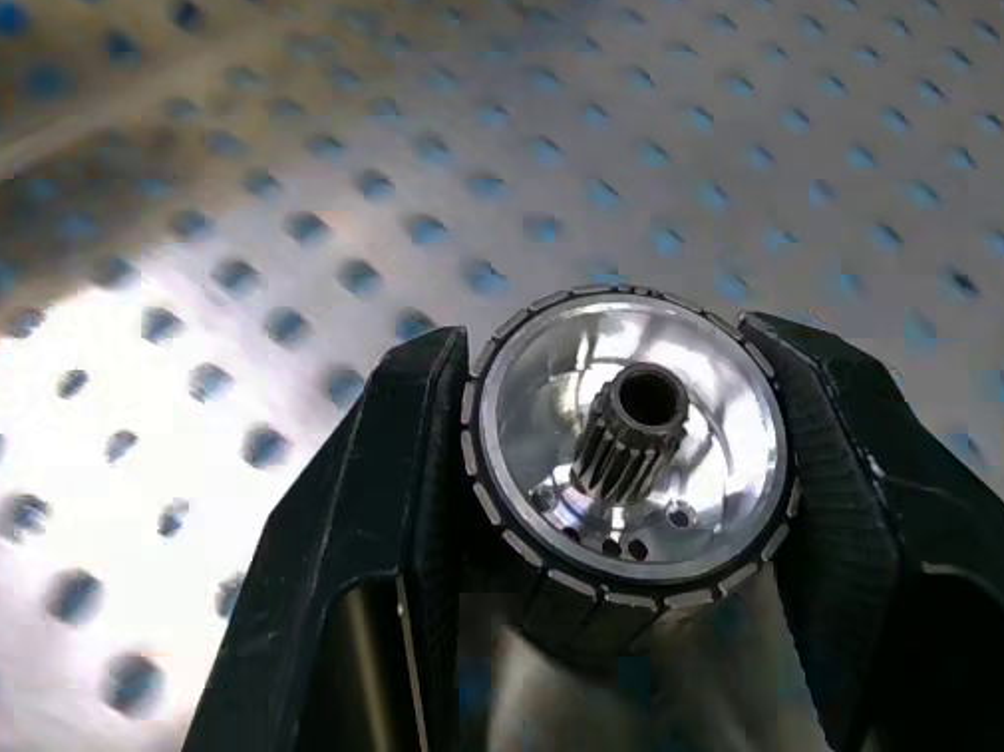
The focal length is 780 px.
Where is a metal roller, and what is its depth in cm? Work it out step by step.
Position in the image: (627, 466)
Edges: (572, 291), (687, 617)
Size in the image = √((687 - 572)² + (617 - 291)²) = 346 px
Real size ≈ 4.0 cm
Depth = focal length × real size / size in the image = 780 × 4.0 / 346 = 9.0 cm
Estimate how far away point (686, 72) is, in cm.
16.6
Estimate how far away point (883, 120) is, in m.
0.16
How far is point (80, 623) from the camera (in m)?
0.10
